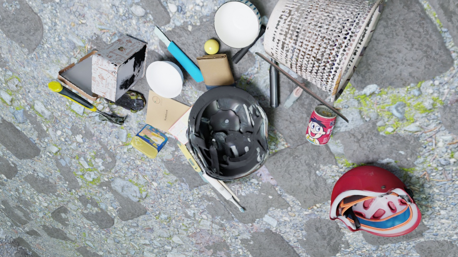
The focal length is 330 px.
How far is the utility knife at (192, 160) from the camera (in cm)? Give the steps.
Edges: (178, 141), (206, 182)
True size parallel to the image plane ~ 17.9 cm
Size in the image = sqrt((206 - 178)**2 + (182 - 141)**2) = 50 px
Distance = focal length * true size / size in the image = 330 * 17.9 / 50 = 118.1 cm
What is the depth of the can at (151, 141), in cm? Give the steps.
Edges: (138, 133), (161, 149)
True size parallel to the image plane ~ 10.0 cm
Size in the image = sqrt((161 - 138)**2 + (149 - 133)**2) = 28 px
Distance = focal length * true size / size in the image = 330 * 10.0 / 28 = 117.9 cm
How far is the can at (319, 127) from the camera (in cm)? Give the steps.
Edges: (327, 107), (314, 144)
True size parallel to the image plane ~ 10.8 cm
Size in the image = sqrt((327 - 314)**2 + (144 - 107)**2) = 39 px
Distance = focal length * true size / size in the image = 330 * 10.8 / 39 = 91.4 cm
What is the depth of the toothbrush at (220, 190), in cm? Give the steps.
Edges: (204, 172), (244, 211)
True size parallel to the image plane ~ 20.8 cm
Size in the image = sqrt((244 - 204)**2 + (211 - 172)**2) = 56 px
Distance = focal length * true size / size in the image = 330 * 20.8 / 56 = 122.6 cm
